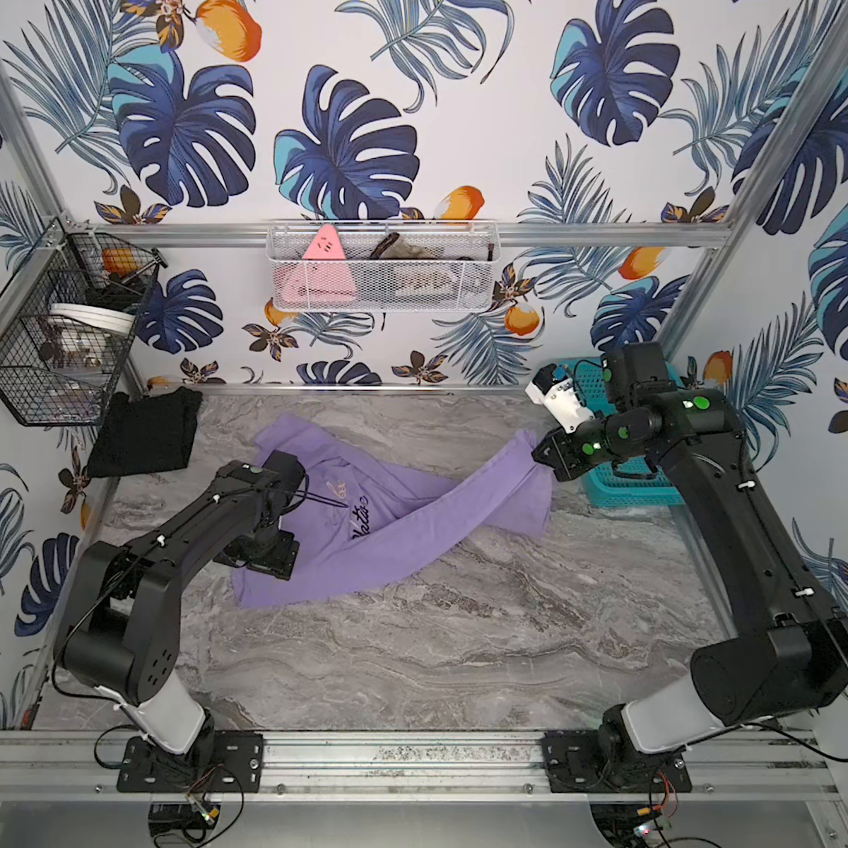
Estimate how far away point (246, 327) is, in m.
1.151
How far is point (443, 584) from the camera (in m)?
0.942
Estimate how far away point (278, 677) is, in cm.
84.4
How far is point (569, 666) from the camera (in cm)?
85.3
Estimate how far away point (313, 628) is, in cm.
89.1
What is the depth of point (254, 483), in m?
0.646
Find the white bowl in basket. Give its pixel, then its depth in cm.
(102, 321), 81.3 cm
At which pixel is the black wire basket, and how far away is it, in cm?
(52, 350), 94.5 cm
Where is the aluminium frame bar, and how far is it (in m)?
(395, 234), 0.916 m
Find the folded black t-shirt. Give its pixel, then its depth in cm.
(148, 433), 109.6 cm
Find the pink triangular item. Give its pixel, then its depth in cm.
(324, 276), 88.3 cm
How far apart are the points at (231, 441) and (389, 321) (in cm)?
43.0
